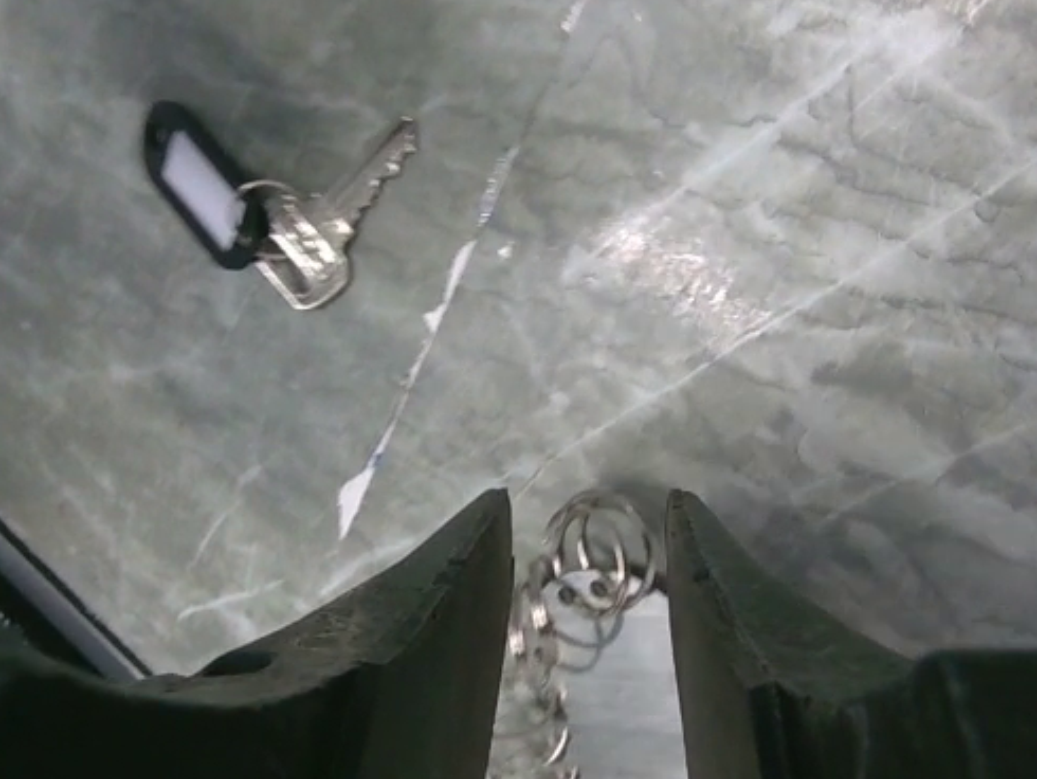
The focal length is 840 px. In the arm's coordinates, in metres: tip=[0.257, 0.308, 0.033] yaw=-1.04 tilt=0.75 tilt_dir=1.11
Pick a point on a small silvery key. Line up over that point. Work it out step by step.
Small silvery key: pixel (248, 219)
Going straight down, the gripper lands at: (635, 473)
Error right in the image ~ -0.090 m
Error up in the image ~ 0.048 m
Image right, in the arm's axes = (cos(yaw), sin(yaw)) = (cos(-1.04), sin(-1.04)) = (0.506, -0.862)
Image up, in the arm's axes = (-sin(yaw), cos(yaw)) = (0.862, 0.506)
Move = error right * image right + error up * image up = -0.090 * (0.506, -0.862) + 0.048 * (0.862, 0.506) = (-0.004, 0.102) m
Target = tip + move = (0.257, 0.308) + (-0.004, 0.102) = (0.253, 0.410) m
Distance to move = sqrt((-0.004)**2 + 0.102**2) = 0.102 m
Lined up before moving (within 0.02 m)? 0.102 >= 0.02, so no
